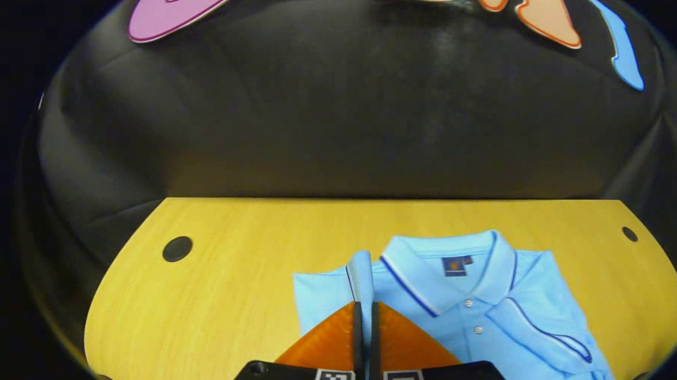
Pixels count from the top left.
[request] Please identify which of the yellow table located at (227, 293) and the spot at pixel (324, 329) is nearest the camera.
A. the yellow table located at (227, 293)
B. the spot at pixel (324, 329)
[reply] B. the spot at pixel (324, 329)
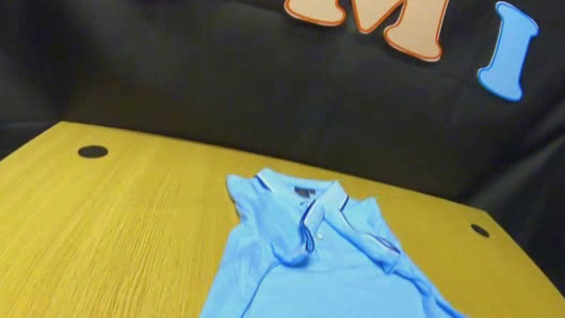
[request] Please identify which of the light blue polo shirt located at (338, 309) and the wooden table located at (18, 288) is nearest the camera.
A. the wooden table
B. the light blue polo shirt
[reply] A. the wooden table
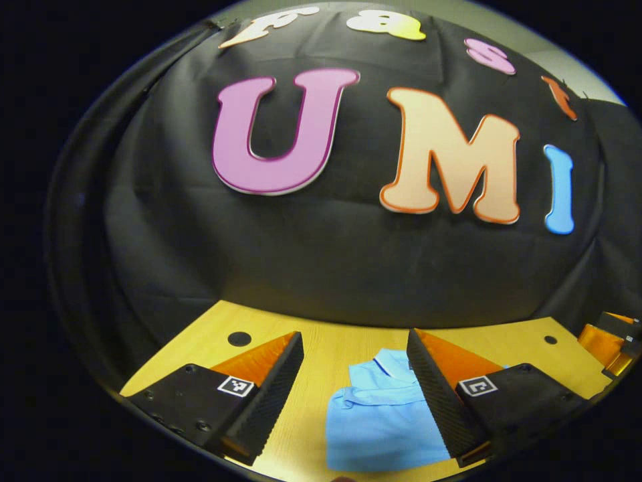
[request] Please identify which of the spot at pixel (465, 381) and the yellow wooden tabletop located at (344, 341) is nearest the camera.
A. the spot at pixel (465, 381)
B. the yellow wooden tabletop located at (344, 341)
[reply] A. the spot at pixel (465, 381)
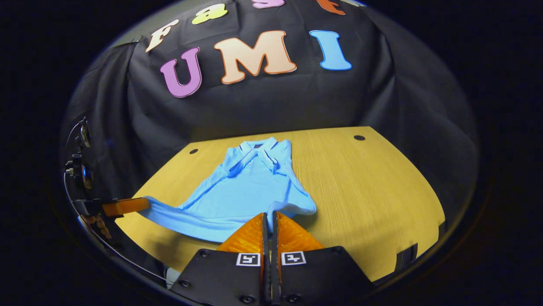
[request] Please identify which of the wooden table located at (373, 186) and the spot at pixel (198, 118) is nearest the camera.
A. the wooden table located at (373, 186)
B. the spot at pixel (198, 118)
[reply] A. the wooden table located at (373, 186)
